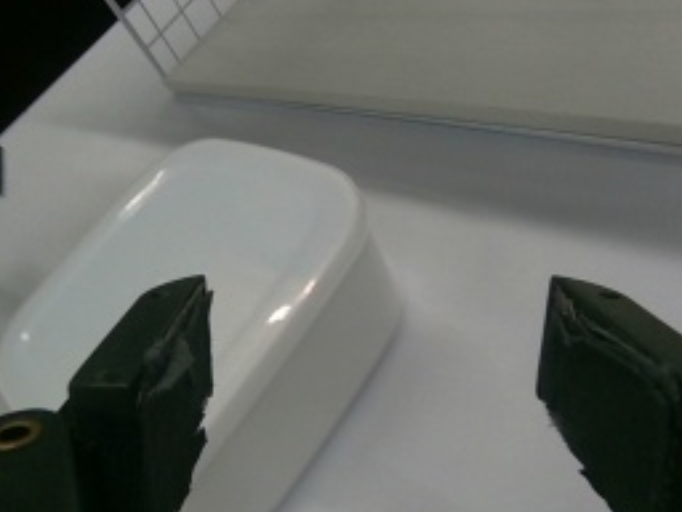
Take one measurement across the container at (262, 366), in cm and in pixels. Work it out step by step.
True size ≈ 12.0 cm
Edges: (91, 230), (347, 407)
Apparent size = √((347 - 91)² + (407 - 230)²) = 311 px
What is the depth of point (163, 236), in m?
0.208
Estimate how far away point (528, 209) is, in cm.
23.1
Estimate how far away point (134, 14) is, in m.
0.492
